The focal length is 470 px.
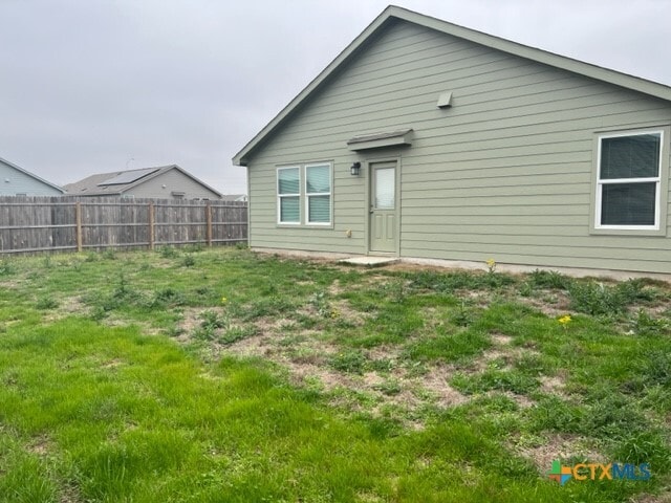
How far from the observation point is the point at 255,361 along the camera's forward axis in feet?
13.2

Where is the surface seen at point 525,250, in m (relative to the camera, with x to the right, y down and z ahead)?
(3.38, -0.01, 8.32)

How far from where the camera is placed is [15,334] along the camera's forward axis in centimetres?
486

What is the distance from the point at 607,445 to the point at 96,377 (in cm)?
352

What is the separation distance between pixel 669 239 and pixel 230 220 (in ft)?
48.8

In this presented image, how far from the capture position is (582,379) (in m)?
3.41

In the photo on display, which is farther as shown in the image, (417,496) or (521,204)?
(521,204)

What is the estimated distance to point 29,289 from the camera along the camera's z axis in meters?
7.71

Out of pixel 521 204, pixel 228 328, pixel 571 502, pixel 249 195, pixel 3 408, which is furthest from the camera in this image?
pixel 249 195

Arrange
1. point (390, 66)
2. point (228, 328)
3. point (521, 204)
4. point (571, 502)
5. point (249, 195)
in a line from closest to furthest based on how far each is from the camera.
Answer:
point (571, 502) < point (228, 328) < point (521, 204) < point (390, 66) < point (249, 195)

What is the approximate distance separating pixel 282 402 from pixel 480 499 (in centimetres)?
145

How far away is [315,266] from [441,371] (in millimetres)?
6308

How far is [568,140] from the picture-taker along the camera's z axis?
7734mm

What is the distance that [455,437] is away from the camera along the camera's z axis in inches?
103

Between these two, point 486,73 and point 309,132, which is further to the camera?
point 309,132

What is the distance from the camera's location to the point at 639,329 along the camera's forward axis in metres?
4.56

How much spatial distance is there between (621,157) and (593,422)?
5.91 m

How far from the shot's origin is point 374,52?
10375 millimetres

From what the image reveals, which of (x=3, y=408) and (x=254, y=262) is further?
(x=254, y=262)

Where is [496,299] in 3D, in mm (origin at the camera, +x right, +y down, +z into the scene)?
(2109, 625, 6137)

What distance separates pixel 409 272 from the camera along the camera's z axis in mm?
8469

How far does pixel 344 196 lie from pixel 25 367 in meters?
7.97

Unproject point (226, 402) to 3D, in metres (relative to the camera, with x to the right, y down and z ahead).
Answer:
(-0.73, 1.03, 3.17)
